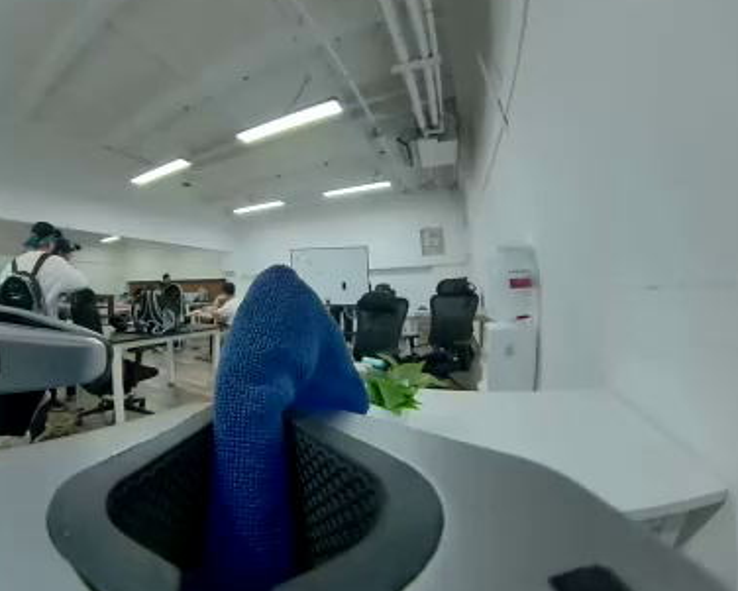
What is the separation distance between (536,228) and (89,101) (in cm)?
505.5

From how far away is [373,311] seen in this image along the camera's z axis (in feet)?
8.976

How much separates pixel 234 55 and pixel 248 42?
0.855ft

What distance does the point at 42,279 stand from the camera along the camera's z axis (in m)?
1.102

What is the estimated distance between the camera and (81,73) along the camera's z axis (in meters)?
1.755

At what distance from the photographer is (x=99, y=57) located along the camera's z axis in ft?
5.514

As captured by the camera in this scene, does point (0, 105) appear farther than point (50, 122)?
No

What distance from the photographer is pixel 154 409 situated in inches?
86.06

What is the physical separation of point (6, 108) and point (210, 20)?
3486 mm

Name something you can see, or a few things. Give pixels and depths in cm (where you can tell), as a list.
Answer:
- plant (397, 385): 65.7 cm
- cloth (262, 419)

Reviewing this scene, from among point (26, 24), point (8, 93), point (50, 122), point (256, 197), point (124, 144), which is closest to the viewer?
point (26, 24)

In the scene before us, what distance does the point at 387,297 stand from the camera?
8.755ft

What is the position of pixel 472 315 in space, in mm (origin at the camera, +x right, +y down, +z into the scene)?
(957, 188, 2902)

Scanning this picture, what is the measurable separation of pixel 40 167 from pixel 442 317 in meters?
6.213

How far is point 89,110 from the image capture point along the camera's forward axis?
2383 mm

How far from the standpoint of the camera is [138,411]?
1.948 meters

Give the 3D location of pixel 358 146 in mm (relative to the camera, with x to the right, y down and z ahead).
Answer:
(-67, -2447, 4660)

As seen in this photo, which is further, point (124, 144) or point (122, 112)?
point (124, 144)
